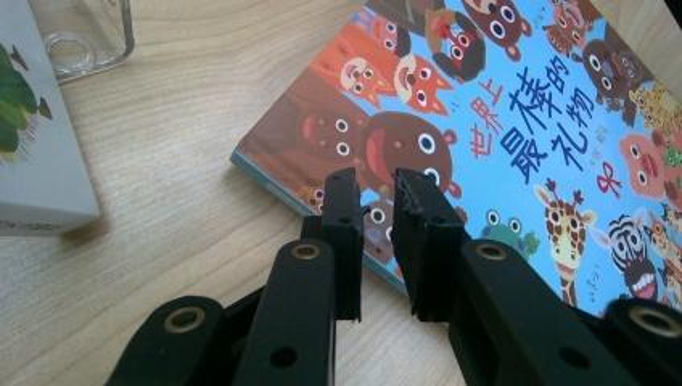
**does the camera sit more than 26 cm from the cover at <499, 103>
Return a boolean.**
false

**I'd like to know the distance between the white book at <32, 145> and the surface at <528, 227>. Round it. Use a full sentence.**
distance from the white book at <32, 145> to the surface at <528, 227> is roughly 19 cm

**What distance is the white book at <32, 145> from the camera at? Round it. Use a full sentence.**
From where the picture was taken, the white book at <32, 145> is about 9 cm away.

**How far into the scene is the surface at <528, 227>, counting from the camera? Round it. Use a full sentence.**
Measured from the camera, the surface at <528, 227> is 17 cm away.

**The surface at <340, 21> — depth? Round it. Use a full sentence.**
Measured from the camera, the surface at <340, 21> is 18 cm away.

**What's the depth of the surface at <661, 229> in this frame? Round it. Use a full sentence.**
Along the camera's viewing axis, the surface at <661, 229> is 22 cm out.

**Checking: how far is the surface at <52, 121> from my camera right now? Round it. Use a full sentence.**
The camera's distance to the surface at <52, 121> comes out to 10 cm.

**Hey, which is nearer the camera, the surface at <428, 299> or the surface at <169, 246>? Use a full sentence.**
For the surface at <428, 299> versus the surface at <169, 246>, closer to the camera is the surface at <428, 299>.

